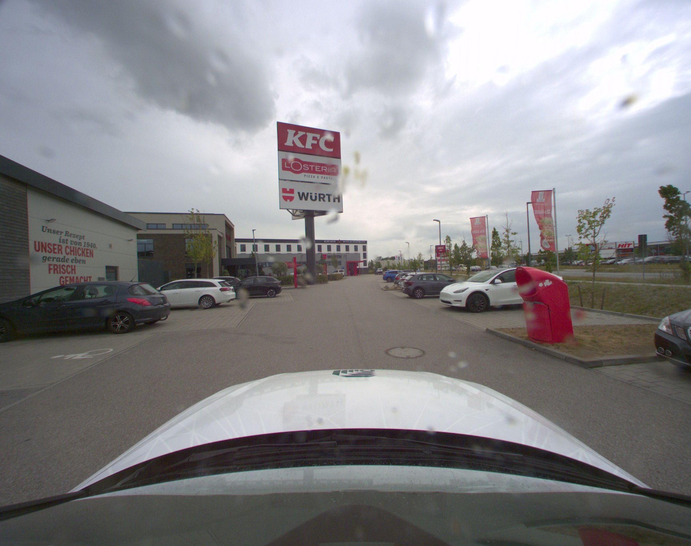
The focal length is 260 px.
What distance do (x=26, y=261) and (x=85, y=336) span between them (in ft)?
24.3

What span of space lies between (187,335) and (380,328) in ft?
16.7

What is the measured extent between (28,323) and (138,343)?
11.7 feet

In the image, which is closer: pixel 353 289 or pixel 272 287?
pixel 272 287

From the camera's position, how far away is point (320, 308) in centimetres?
1174

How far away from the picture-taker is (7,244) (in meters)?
9.89

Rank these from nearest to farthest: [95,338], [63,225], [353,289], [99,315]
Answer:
[95,338], [99,315], [63,225], [353,289]

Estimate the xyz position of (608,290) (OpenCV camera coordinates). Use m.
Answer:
(15.64, 1.14, 15.67)

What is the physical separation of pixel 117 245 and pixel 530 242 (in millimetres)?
32384

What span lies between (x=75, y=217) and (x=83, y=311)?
33.6 feet

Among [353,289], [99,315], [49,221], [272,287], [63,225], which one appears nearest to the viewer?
[99,315]

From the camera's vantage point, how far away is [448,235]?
33075 mm

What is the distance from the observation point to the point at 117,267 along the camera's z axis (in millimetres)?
16860

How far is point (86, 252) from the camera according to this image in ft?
46.3

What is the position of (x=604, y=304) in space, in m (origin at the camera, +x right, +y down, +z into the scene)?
(12.79, 1.66, 13.02)

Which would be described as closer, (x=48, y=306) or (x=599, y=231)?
(x=48, y=306)

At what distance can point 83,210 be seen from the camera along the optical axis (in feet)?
45.8

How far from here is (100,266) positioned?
15.2 metres

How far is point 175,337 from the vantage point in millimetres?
6582

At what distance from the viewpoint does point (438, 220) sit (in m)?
22.8

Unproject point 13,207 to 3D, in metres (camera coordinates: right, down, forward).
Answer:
(-13.25, -2.50, 10.17)

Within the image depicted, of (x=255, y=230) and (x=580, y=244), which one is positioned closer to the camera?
(x=580, y=244)

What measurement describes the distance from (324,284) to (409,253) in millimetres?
18191
